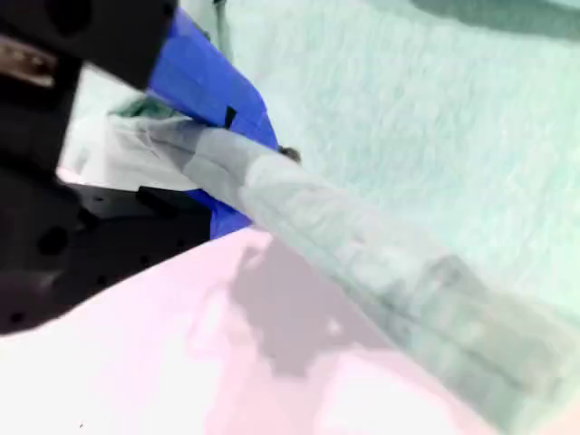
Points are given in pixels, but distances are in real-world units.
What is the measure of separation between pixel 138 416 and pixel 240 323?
0.265 ft

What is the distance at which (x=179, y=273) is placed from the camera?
7.59 inches

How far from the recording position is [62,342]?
233 millimetres

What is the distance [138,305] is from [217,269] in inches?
2.27

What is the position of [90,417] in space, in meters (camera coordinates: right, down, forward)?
(-0.116, 0.121, 0.211)

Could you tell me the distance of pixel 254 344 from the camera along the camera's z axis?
0.17 meters

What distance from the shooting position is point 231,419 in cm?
16.7

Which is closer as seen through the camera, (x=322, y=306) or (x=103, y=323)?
(x=322, y=306)

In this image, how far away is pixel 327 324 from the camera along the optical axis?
15.0 cm

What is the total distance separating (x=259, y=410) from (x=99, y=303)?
0.390ft

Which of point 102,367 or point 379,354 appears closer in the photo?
point 379,354

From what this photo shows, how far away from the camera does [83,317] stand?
22.6 cm

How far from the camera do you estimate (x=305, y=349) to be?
0.504 feet

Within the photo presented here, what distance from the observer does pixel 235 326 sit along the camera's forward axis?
0.17 metres

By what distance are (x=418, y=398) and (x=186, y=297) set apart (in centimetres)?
11.3

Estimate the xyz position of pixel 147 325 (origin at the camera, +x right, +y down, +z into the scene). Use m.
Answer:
(-0.082, 0.064, 0.199)

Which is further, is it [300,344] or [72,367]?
[72,367]

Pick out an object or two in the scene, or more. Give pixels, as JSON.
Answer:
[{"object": "tshirt", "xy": [408, 109]}]
